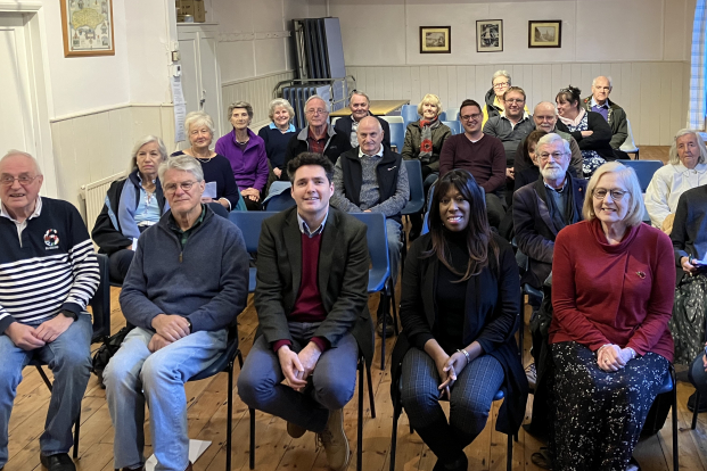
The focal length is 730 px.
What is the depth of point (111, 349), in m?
3.19
